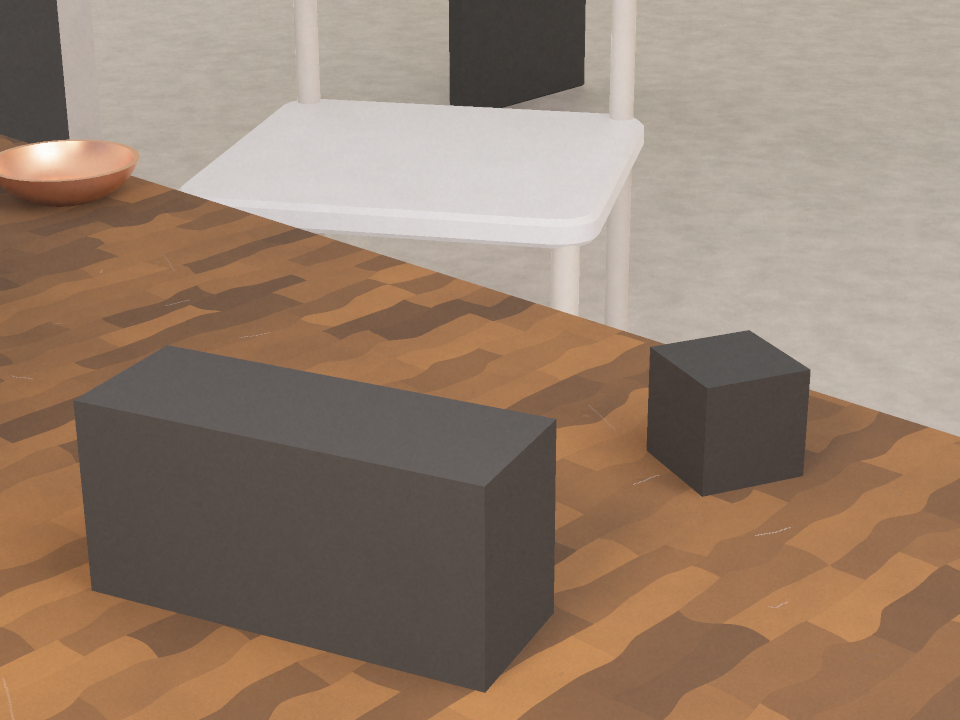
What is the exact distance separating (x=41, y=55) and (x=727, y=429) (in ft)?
6.72

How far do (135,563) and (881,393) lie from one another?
2.08 m

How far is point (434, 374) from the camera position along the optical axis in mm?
713

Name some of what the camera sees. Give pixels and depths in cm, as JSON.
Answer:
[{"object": "bowl", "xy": [66, 166], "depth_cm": 95.5}]

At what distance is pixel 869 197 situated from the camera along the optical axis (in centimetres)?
336.0

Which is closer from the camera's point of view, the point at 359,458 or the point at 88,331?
the point at 359,458

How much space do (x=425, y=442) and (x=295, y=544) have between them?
4.8cm

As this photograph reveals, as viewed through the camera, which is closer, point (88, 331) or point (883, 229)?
point (88, 331)

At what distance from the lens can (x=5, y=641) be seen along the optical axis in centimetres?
52.8

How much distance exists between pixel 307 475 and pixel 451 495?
0.147 ft

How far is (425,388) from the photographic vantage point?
0.70m

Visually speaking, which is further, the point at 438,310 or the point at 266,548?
the point at 438,310

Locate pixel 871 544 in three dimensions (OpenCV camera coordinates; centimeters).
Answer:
(12.6, 5.9, 58.2)

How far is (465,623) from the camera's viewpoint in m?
0.50

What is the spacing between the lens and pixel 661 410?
631mm

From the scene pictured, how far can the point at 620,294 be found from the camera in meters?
2.18

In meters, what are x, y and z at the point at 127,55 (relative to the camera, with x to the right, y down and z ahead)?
(-0.868, -0.750, 4.463)

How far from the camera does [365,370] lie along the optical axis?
0.72m
